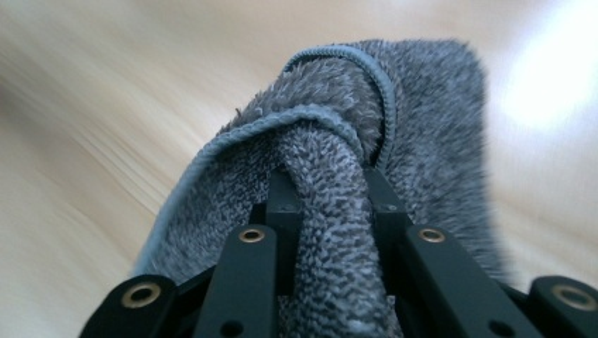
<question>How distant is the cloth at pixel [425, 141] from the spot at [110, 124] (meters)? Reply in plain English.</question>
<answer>approx 0.167 m</answer>
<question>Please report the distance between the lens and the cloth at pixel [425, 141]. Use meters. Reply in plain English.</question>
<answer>It's about 0.140 m away.</answer>
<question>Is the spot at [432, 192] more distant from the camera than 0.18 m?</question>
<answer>No</answer>
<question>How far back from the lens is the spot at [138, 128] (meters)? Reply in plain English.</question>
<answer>Close to 0.169 m.</answer>
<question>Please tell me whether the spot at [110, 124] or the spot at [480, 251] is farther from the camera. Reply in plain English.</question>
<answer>The spot at [110, 124] sits farther back.</answer>
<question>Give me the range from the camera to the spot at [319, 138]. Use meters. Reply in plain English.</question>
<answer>It's roughly 0.089 m from the lens.</answer>
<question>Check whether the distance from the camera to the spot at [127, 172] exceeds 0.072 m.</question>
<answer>Yes</answer>
